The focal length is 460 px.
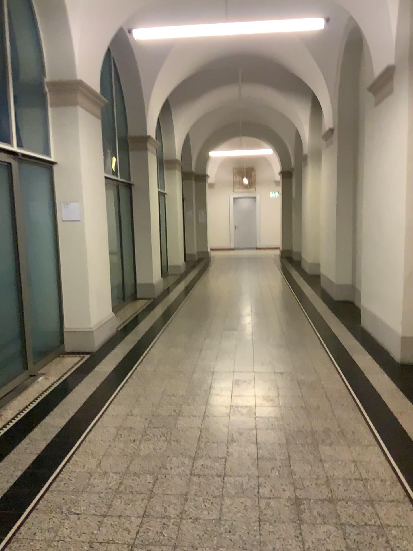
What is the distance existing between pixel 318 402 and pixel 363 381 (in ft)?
2.09

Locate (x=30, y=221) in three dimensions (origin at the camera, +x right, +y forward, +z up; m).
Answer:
(-1.84, 4.81, 0.50)

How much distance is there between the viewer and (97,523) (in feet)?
7.67

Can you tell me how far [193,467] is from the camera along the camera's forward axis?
281 cm

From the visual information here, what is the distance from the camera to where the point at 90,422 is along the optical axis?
11.4 ft

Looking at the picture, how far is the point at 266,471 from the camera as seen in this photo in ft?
8.99

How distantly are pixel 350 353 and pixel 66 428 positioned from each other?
2.98 m

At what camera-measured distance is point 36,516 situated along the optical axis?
238 centimetres

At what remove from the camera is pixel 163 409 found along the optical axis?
3660mm

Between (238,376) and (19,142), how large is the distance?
10.2ft

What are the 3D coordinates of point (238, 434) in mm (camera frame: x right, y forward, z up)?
(232, 3201, -1154)

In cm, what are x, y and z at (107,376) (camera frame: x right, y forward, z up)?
(-95, 445, -104)

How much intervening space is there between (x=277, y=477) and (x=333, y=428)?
758 mm

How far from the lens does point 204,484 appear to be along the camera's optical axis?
2.63 m

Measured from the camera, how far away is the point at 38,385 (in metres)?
4.21

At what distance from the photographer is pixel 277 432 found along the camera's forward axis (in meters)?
3.21

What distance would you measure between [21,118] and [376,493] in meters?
4.33
